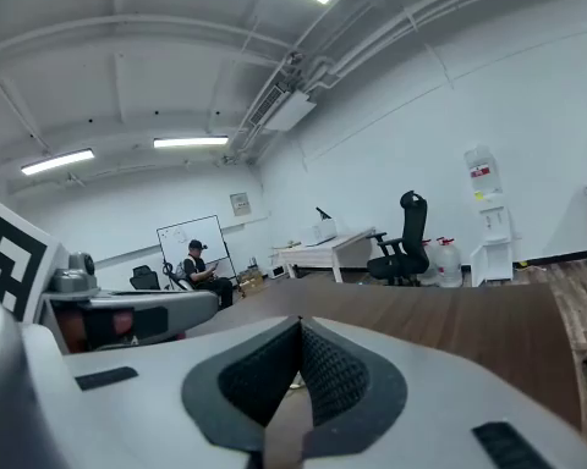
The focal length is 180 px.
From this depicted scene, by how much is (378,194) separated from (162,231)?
369.3 cm

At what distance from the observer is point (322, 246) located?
7.182 feet

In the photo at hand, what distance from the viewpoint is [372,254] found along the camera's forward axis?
8.368ft

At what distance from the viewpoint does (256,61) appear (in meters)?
1.841

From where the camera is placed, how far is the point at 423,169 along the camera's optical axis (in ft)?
5.763

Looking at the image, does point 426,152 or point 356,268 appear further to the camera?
point 356,268

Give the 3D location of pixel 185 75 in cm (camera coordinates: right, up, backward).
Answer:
(-149.1, 213.3, -181.6)

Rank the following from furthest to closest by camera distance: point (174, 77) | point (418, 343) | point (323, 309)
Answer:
1. point (174, 77)
2. point (323, 309)
3. point (418, 343)

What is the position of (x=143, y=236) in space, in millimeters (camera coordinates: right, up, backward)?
(-2952, -53, -3111)

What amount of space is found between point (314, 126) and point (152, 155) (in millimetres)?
3141

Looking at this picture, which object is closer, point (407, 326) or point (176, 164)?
point (407, 326)

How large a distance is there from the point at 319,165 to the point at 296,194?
2.768 feet

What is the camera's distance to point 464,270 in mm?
1623

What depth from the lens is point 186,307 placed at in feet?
0.415

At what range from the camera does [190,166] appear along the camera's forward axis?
3731 mm

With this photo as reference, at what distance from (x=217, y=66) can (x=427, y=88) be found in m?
2.667

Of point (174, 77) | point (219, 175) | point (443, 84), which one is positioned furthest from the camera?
point (219, 175)

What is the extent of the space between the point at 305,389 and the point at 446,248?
74.43 inches

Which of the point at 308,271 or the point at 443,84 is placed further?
the point at 308,271

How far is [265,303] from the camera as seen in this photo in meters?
0.879

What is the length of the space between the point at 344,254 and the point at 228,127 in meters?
3.082

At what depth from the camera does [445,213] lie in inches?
65.89

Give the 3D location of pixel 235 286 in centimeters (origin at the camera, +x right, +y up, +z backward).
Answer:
(-133.2, -119.0, -408.0)
